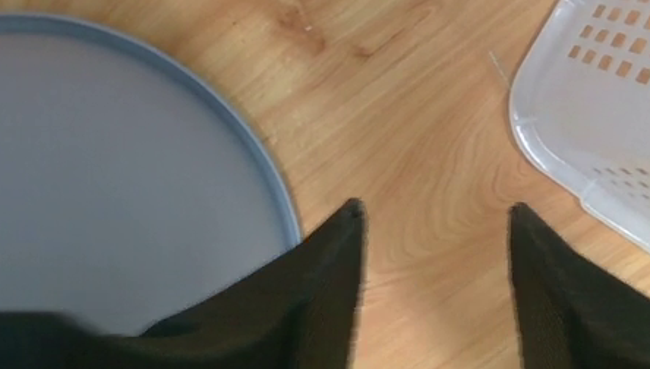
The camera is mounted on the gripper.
Q1. Find which of pixel (286, 324) and pixel (606, 84) lies farther from the camera.
A1. pixel (606, 84)

Q2. how far between pixel (141, 32) and pixel (256, 333)
No need to be exact.
A2. 254 millimeters

Q3. Which sits in front relative to the camera, pixel (393, 122) or pixel (256, 333)?
A3. pixel (256, 333)

